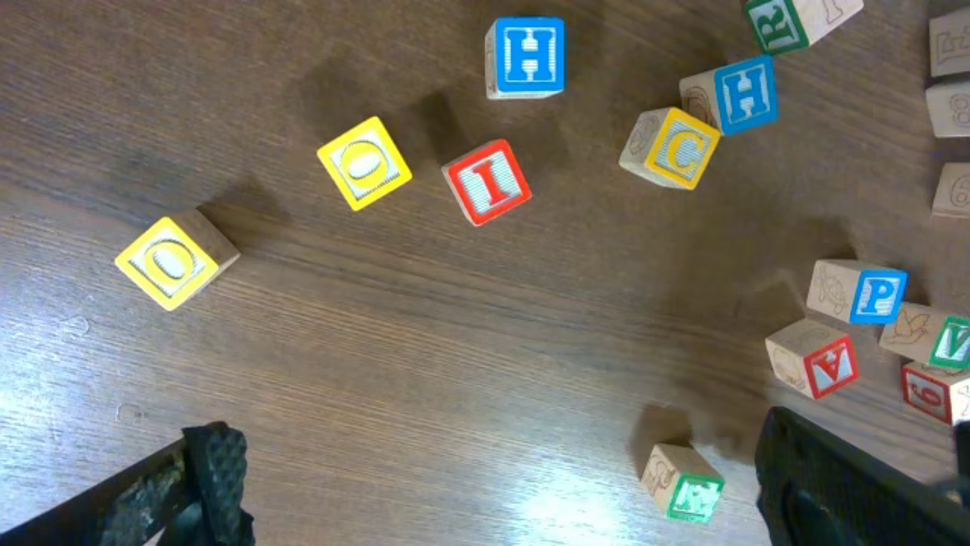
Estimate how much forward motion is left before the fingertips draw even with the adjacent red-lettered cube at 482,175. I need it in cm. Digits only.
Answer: 14.5
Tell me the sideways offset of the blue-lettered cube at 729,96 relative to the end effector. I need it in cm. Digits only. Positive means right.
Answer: 11.5
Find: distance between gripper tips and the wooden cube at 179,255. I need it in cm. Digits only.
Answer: 17.6
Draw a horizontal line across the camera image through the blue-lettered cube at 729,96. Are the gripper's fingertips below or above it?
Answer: below
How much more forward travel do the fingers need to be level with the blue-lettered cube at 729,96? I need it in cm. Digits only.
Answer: 17.3
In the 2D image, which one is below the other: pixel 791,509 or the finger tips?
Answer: pixel 791,509
